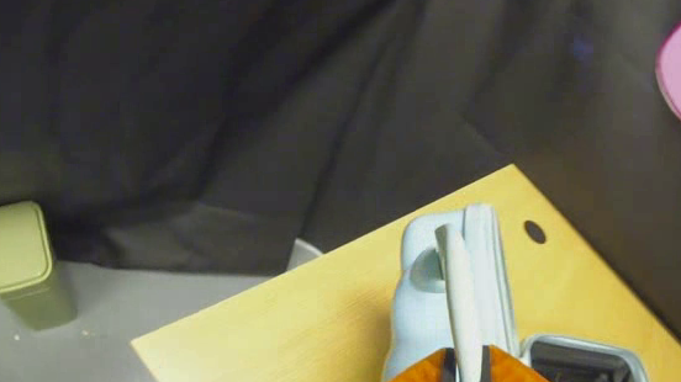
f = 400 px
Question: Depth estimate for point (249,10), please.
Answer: about 53.9 centimetres

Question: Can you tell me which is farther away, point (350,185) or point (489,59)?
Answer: point (350,185)

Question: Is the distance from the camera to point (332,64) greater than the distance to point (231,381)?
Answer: yes

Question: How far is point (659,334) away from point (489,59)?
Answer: about 75.5 centimetres

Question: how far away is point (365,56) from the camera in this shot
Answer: about 82.0 centimetres

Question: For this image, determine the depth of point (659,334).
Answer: about 55.3 centimetres

